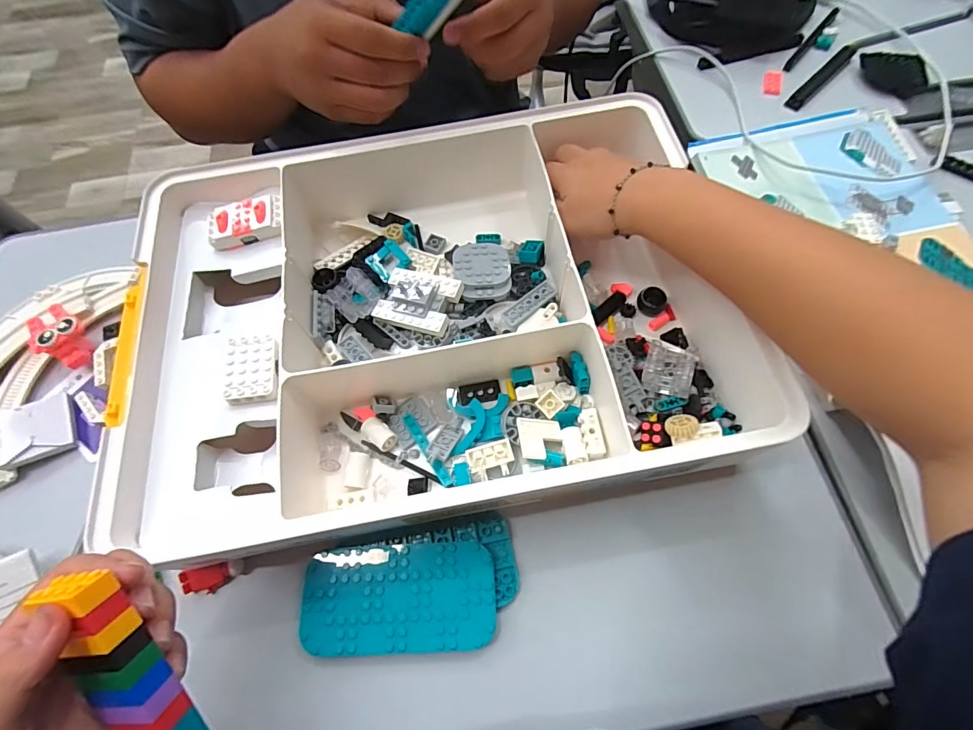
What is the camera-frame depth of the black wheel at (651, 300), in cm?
36.7
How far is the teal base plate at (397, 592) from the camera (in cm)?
29.3
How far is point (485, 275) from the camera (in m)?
0.374
